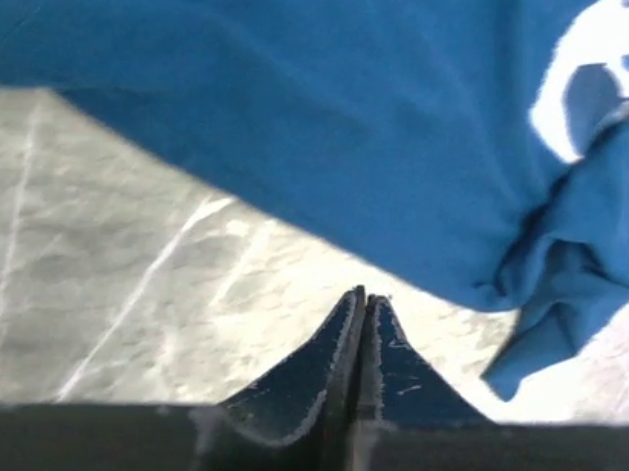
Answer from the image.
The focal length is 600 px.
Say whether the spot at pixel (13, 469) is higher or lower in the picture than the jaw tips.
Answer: lower
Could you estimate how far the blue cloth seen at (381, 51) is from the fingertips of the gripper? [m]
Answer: 0.129
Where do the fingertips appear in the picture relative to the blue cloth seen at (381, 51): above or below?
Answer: below
